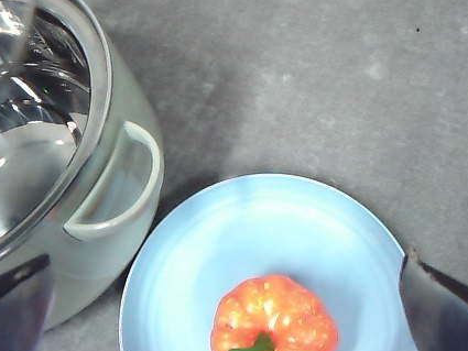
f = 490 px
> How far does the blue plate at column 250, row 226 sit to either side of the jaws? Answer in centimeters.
1.7 centimeters to the right to line up with the blue plate at column 250, row 226.
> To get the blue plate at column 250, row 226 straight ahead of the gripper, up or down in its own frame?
In the gripper's own frame, the vertical direction toward the blue plate at column 250, row 226 is down.
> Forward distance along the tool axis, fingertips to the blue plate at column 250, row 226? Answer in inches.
It's 8.6 inches.
